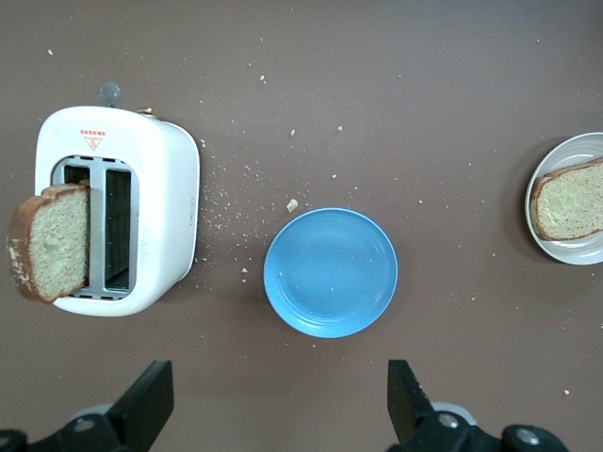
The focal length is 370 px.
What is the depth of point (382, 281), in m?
0.554
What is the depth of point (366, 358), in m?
0.588
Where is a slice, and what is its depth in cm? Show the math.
Location: (49, 233)
Edge pixels: (48, 187), (48, 302)
Apparent size = 302 - 187 = 115 px
True size ≈ 10.6 cm
Distance = focal length * true size / apparent size = 370 * 10.6 / 115 = 34.1 cm
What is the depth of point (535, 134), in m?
0.541
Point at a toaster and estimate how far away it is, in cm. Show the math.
Location: (137, 159)
Edge pixels: (117, 108), (117, 315)
Apparent size = 315 - 108 = 207 px
True size ≈ 21.5 cm
Distance = focal length * true size / apparent size = 370 * 21.5 / 207 = 38.4 cm
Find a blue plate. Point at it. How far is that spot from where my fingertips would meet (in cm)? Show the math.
Where the fingertips would meet: at (281, 368), depth ≈ 16.4 cm
Blue plate: at (332, 264), depth ≈ 55.4 cm
Ahead = object depth - fingertip depth = 55.4 - 16.4 = 39.0 cm
Right of the fingertips ≈ 5.2 cm
Down from the fingertips ≈ -1.1 cm
Total distance = sqrt(ahead^2 + right^2 + down^2) = sqrt(39.0^2 + 5.2^2 + (-1.1)^2) = 39.4 cm
